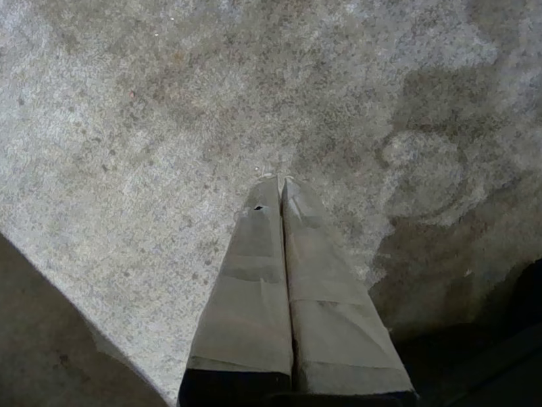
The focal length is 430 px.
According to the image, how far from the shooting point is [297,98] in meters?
0.452

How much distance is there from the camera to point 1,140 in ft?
1.486

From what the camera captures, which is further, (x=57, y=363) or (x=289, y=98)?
(x=57, y=363)

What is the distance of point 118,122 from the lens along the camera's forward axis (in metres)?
0.451

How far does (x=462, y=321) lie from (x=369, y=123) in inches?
10.80

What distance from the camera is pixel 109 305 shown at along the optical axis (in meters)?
0.516

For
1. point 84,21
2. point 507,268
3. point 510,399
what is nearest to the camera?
point 510,399

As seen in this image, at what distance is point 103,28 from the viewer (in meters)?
0.423

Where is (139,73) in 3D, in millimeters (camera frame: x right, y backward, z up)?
(-139, -437, 135)

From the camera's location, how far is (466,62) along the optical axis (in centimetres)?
44.9

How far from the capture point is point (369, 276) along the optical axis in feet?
1.698

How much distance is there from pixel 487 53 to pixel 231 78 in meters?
0.259

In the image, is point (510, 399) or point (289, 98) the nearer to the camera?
point (510, 399)

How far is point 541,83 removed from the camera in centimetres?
45.8

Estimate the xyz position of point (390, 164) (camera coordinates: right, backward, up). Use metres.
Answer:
(0.128, -0.478, 0.043)

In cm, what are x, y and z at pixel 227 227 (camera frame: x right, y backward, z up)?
(-5.3, -49.2, -2.8)

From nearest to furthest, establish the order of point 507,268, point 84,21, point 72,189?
point 84,21, point 72,189, point 507,268

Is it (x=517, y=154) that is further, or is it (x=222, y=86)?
(x=517, y=154)

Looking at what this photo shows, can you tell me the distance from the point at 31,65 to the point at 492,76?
47.7cm

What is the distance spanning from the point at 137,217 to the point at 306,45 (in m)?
0.262

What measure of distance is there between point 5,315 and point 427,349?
0.521m

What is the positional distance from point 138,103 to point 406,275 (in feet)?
1.196

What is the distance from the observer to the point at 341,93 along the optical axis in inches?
17.83
